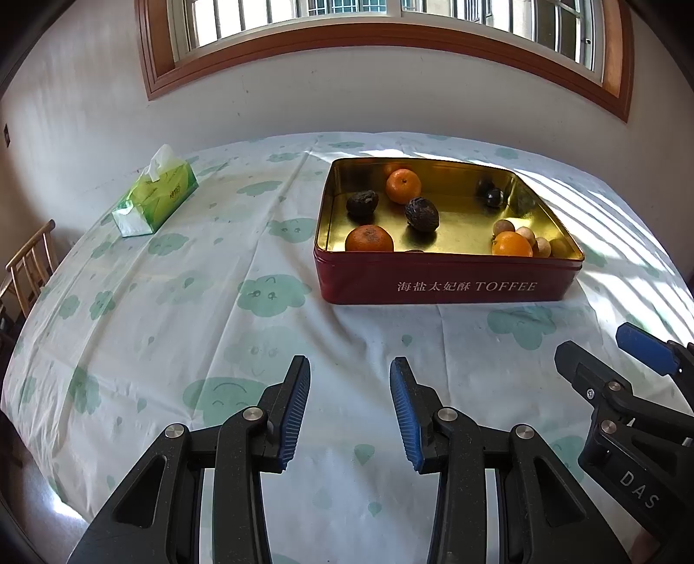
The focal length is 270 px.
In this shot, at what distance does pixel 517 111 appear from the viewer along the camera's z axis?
48.3 centimetres

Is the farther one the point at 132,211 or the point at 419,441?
the point at 132,211

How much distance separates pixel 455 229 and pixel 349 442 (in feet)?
0.767

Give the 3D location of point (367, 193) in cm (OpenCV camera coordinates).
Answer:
(2.0, -10.7, 27.1)

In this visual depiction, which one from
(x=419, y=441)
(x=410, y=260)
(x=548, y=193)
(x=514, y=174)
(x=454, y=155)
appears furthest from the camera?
(x=454, y=155)

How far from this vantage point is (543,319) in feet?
0.608

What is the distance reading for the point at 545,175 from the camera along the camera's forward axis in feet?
1.291

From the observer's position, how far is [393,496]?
115 millimetres

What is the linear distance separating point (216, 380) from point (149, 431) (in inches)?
2.89

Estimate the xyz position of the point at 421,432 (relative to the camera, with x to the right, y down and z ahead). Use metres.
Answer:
(0.022, 0.042, 0.070)

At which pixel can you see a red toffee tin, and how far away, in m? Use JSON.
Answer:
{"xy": [446, 282], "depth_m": 0.185}

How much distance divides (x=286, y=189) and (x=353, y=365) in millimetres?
271

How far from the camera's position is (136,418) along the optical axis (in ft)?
0.465

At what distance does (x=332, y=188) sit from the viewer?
27.4cm

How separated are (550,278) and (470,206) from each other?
6.09 inches

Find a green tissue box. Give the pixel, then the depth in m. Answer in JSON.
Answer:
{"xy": [154, 201], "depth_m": 0.292}

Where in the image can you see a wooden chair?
(31, 260)

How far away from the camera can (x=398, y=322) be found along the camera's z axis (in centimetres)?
19.5

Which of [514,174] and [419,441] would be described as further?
[514,174]

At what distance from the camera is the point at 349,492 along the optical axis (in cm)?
11.8
